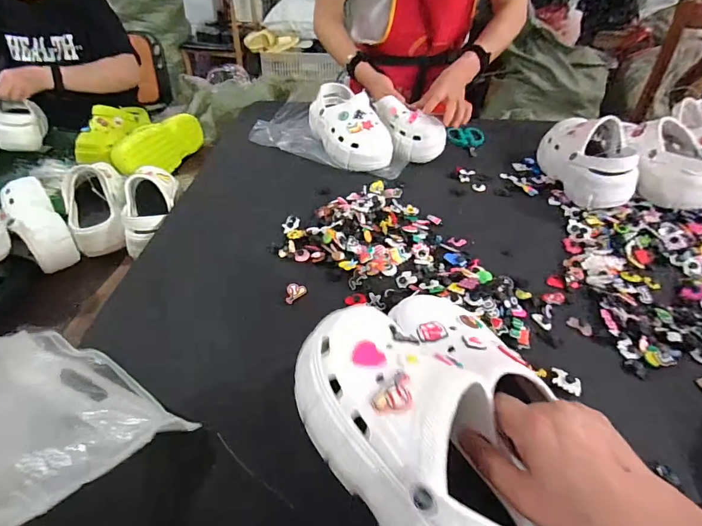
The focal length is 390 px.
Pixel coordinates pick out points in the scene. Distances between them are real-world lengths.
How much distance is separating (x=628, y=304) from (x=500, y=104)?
1.76m

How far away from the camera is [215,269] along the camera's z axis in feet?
2.07

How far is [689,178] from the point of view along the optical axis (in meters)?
0.71

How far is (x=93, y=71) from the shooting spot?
104.6 centimetres

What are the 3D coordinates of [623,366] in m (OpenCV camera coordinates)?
(0.336, 0.128, 0.523)

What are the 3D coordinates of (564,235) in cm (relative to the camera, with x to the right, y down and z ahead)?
(36.0, -4.8, 70.2)

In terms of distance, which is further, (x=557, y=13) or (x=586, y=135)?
(x=557, y=13)

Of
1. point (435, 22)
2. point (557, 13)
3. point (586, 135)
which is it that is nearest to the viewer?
point (586, 135)

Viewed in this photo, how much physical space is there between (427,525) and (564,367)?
1.117ft

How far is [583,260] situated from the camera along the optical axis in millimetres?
638

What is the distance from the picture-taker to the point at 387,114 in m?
0.84

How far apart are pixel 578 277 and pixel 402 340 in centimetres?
39.6

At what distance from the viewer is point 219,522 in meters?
0.52

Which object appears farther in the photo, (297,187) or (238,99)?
(238,99)

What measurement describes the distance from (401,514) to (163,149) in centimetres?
94.7

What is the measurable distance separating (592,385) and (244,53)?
8.764 ft

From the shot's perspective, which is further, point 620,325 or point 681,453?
point 620,325

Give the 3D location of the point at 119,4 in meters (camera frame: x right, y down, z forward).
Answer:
(-1.356, -1.513, 2.150)

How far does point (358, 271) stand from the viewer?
599 mm

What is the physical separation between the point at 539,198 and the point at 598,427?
0.58 metres

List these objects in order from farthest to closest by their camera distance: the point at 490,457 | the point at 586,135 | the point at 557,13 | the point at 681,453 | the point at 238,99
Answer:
the point at 557,13 → the point at 238,99 → the point at 586,135 → the point at 681,453 → the point at 490,457

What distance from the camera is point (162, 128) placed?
925 millimetres

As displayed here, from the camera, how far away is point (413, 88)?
969 millimetres
